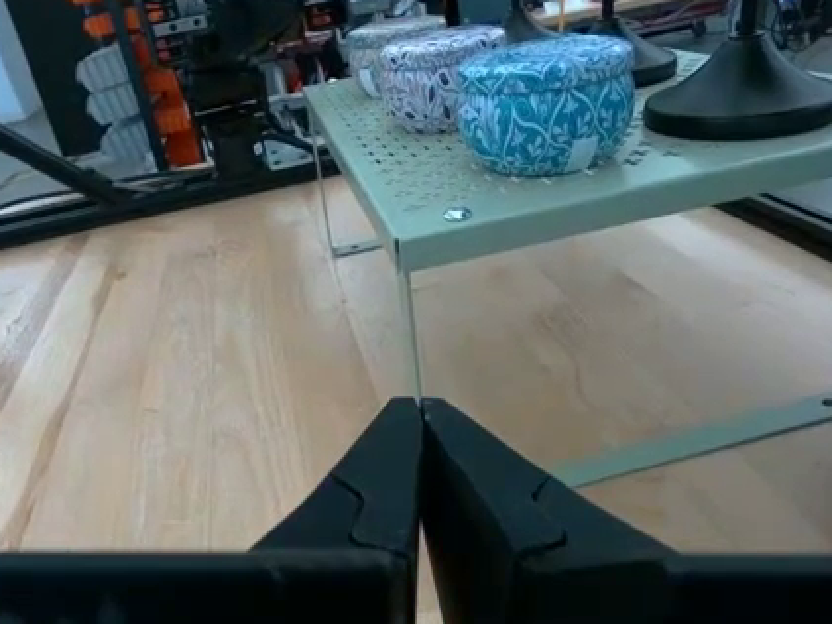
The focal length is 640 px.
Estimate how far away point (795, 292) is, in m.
0.37
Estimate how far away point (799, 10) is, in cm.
313.4
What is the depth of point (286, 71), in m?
2.24
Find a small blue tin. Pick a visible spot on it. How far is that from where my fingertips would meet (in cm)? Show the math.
Where the fingertips would meet: at (413, 420), depth ≈ 10.9 cm
Small blue tin: at (547, 89), depth ≈ 20.4 cm
Forward = object depth - fingertip depth = 20.4 - 10.9 = 9.5 cm
Right of the fingertips ≈ 5.3 cm
Down from the fingertips ≈ -9.0 cm
Straight-line distance = √(forward² + right² + down²) = √(9.5² + 5.3² + (-9.0)²) = 14.1 cm
